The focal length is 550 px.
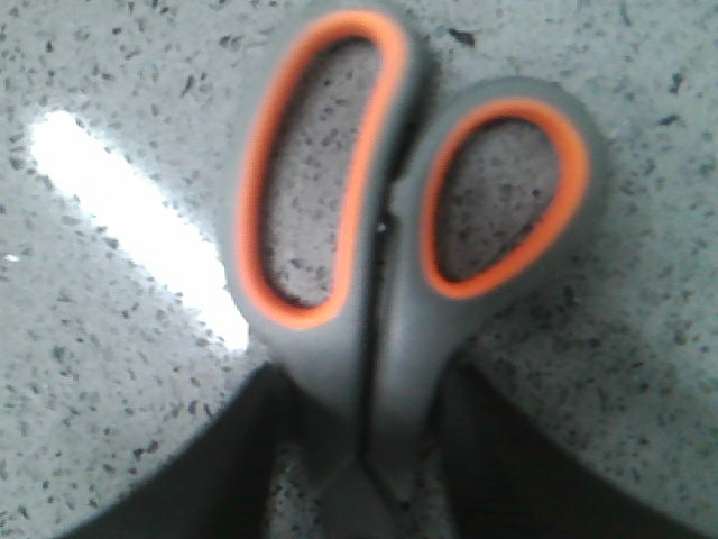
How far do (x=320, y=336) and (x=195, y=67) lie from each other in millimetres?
65

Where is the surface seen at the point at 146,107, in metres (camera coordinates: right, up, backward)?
(-0.048, 0.033, -0.122)

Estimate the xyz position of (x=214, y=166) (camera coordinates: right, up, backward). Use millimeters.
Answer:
(-33, 20, -123)

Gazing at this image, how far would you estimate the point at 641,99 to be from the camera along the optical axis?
0.407 feet

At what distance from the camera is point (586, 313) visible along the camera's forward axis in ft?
0.412

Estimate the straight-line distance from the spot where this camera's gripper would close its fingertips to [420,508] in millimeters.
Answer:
28

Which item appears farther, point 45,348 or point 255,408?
point 45,348

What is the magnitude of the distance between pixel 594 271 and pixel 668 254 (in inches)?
0.70

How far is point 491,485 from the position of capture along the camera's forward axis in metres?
0.079

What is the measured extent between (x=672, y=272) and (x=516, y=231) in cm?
3.8

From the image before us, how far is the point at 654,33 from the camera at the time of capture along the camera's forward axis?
12.4 centimetres

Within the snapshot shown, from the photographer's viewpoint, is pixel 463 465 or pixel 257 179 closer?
pixel 463 465

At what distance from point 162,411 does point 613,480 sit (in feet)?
0.345

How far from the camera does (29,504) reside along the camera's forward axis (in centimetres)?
12.6

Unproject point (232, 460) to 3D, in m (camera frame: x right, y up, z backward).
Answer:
(-0.019, -0.029, -0.079)

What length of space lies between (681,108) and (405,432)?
95mm

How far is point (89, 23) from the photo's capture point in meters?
0.121

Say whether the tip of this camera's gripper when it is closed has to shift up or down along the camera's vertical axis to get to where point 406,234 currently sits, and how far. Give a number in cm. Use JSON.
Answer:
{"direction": "up", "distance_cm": 3.7}

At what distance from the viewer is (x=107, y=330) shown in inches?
4.88

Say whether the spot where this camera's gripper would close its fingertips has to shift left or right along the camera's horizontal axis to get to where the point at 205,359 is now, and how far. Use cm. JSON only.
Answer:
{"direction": "left", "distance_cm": 3.6}

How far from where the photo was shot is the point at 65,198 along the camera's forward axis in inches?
4.80

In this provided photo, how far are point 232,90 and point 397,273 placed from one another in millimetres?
55

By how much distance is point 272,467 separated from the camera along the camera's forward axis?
0.099 meters

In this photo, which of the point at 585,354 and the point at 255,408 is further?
the point at 585,354

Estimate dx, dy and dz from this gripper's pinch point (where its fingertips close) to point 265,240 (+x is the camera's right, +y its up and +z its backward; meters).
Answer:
(-0.023, 0.036, -0.005)
